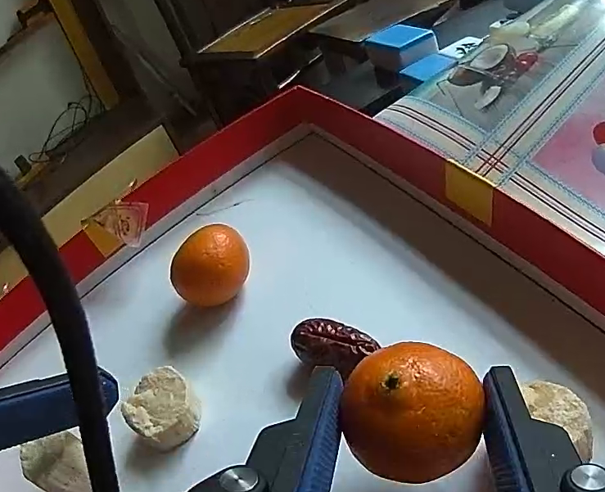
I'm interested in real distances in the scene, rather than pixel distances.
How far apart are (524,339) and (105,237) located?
0.201m

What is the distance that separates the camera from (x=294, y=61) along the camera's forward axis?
134.6 centimetres

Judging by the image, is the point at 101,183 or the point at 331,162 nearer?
the point at 331,162

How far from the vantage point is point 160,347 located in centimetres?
20.4

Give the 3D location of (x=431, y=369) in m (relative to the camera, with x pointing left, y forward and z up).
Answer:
(-0.027, 0.104, -0.027)

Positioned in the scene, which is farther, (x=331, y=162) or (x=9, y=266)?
(x=9, y=266)

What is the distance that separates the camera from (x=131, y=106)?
1854 mm

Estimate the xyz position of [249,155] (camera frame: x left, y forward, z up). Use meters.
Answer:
(0.029, 0.266, 0.047)

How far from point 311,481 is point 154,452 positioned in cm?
10.8

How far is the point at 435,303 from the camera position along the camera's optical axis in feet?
0.562

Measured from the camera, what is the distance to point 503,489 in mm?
83

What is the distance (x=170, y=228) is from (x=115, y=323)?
2.35 inches

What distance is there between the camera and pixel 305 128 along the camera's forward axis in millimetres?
270

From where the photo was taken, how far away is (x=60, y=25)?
159.9cm

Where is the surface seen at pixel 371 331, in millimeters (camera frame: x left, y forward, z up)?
(-24, 173, -30)

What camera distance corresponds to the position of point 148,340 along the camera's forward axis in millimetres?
209

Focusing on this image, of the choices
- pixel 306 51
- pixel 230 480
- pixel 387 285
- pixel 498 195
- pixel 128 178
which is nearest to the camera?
pixel 230 480

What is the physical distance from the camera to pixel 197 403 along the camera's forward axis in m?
0.171

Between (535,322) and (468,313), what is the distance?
0.023 m

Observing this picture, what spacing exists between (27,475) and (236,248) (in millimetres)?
119

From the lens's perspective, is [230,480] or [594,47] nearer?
[230,480]

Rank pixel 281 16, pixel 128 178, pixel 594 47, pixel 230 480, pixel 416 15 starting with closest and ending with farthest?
pixel 230 480 → pixel 594 47 → pixel 416 15 → pixel 281 16 → pixel 128 178
